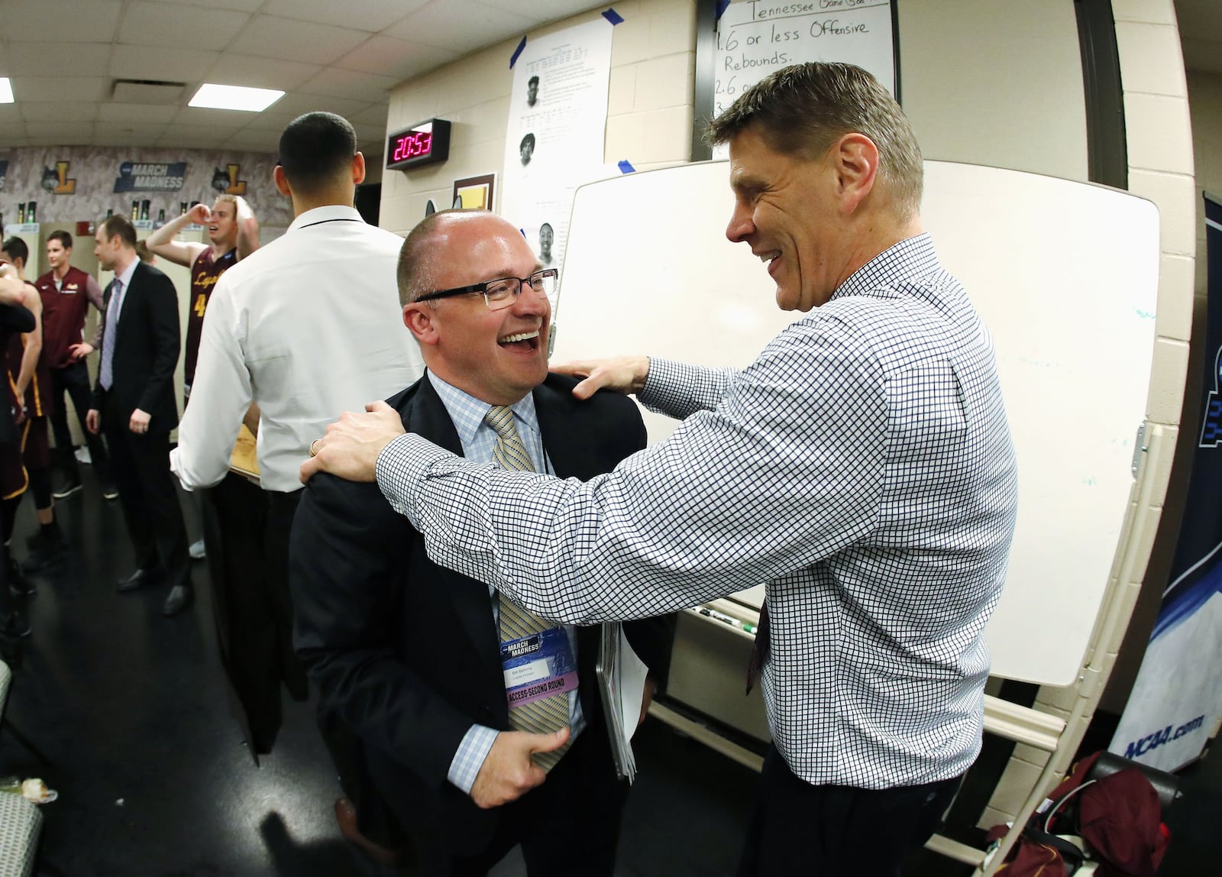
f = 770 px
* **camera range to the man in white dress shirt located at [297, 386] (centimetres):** 180
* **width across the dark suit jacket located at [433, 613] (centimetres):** 58
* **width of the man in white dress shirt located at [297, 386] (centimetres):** 50
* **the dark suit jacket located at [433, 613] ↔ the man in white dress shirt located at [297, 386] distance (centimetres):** 90
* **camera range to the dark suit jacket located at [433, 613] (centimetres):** 113
